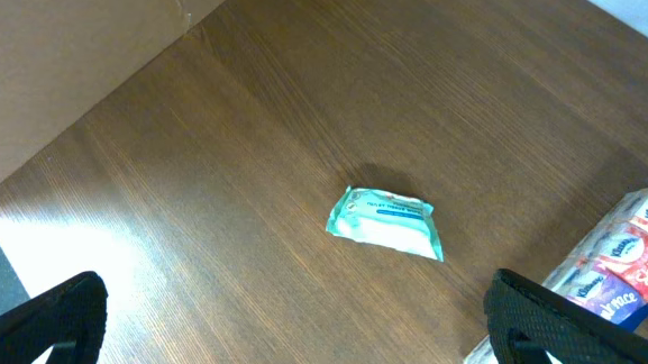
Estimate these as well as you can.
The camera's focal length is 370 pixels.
> What lateral correction lines the TCP up with the long Kleenex tissue pack located at <609, 278>? [centimetres]
28.3 cm right.
> By how much should the gripper move forward to bring its tips level with the long Kleenex tissue pack located at <609, 278>? [centimetres]
~18.8 cm.
> What lateral offset separates the teal wipes packet from the gripper's fingertips? [centimetres]
7.8 cm right.
